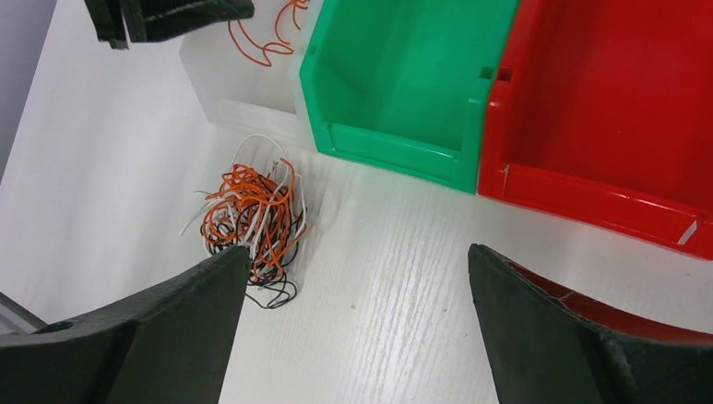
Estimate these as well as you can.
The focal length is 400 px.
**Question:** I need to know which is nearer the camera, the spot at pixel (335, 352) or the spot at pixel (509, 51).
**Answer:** the spot at pixel (509, 51)

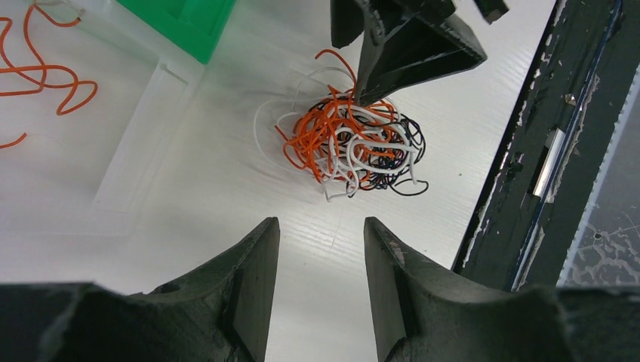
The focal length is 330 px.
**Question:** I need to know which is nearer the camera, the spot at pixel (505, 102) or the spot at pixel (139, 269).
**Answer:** the spot at pixel (139, 269)

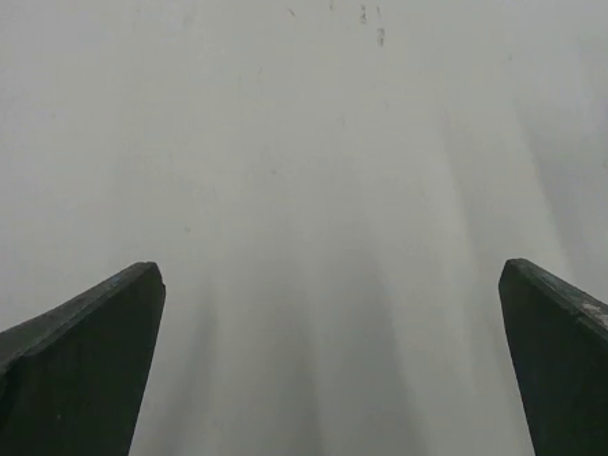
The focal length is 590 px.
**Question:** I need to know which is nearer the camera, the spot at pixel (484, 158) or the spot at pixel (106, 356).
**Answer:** the spot at pixel (106, 356)

